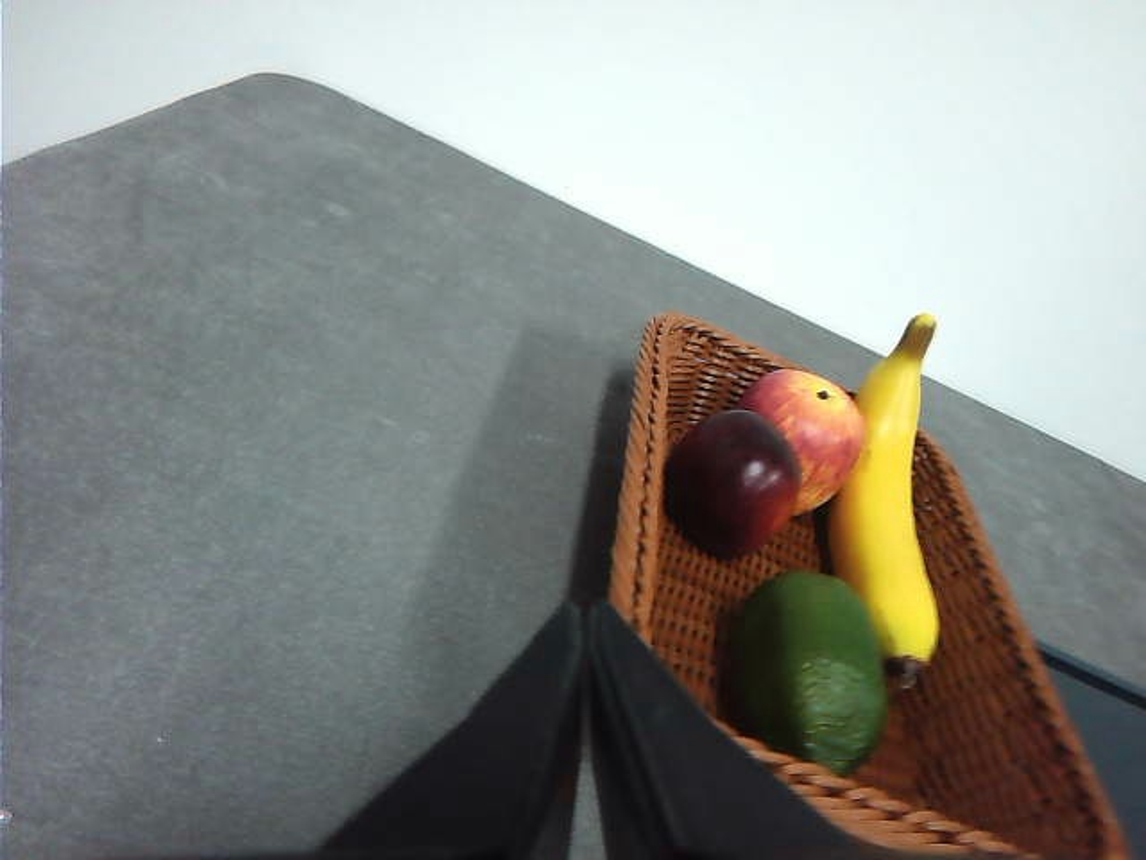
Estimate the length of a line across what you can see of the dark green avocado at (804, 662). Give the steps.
Real size ≈ 6.3 cm
Edge pixels: (727, 632), (887, 695)
Size in the image = sqrt((887 - 727)^2 + (695 - 632)^2) = 172 px
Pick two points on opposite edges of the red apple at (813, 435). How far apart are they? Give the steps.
Real size ≈ 7.0 cm
Edge pixels: (783, 369), (838, 489)
Size in the image = sqrt((838 - 783)^2 + (489 - 369)^2) = 132 px
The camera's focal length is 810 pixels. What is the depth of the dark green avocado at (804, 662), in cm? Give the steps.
Distance = focal length * real size / size in the image = 810 * 6.3 / 172 = 29.7 cm
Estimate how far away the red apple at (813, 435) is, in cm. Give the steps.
Distance = focal length * real size / size in the image = 810 * 7.0 / 132 = 43.0 cm
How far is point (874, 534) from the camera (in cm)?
40.2
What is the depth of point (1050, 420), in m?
0.80
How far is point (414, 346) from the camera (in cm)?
44.6
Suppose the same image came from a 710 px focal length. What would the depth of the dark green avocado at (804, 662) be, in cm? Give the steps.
Distance = focal length * real size / size in the image = 710 * 6.3 / 172 = 26.0 cm
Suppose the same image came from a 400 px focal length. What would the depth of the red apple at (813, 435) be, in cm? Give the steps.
Distance = focal length * real size / size in the image = 400 * 7.0 / 132 = 21.2 cm
